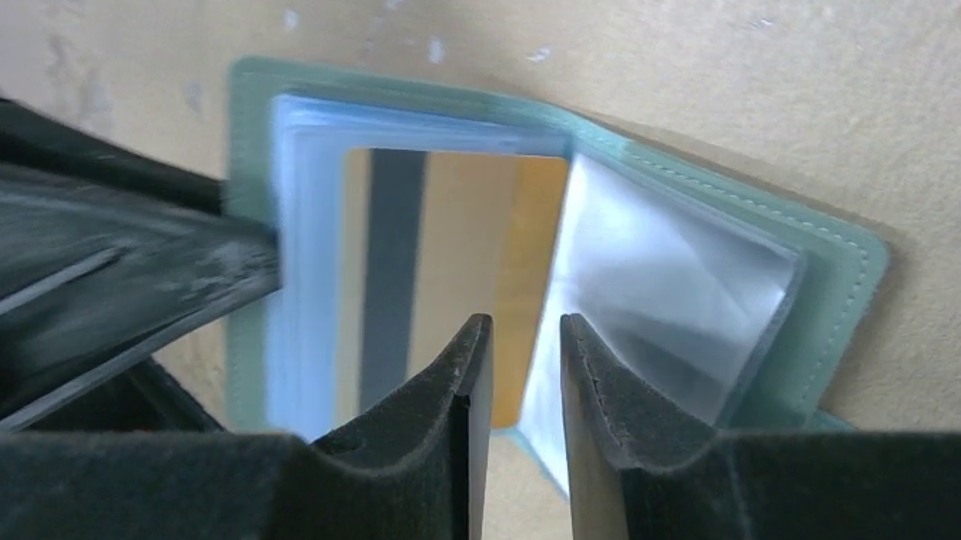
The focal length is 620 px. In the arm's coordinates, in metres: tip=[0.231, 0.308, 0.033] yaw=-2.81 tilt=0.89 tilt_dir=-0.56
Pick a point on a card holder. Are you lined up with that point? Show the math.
Card holder: at (719, 279)
Where the gripper would land if lowered vertically: (573, 304)
Error right in the picture ≈ 0.041 m
Error up in the picture ≈ 0.015 m
Picture right, in the arm's axes = (cos(yaw), sin(yaw)) = (cos(-2.81), sin(-2.81)) = (-0.946, -0.326)
Picture up, in the arm's axes = (-sin(yaw), cos(yaw)) = (0.326, -0.946)
Move = error right × picture right + error up × picture up = 0.041 × (-0.946, -0.326) + 0.015 × (0.326, -0.946) = (-0.034, -0.028) m
New position = tip + move = (0.231, 0.308) + (-0.034, -0.028) = (0.197, 0.280) m
Distance to move = √((-0.034)² + (-0.028)²) = 0.044 m
Lined up (within 0.02 m)? 0.044 ≥ 0.02, so no
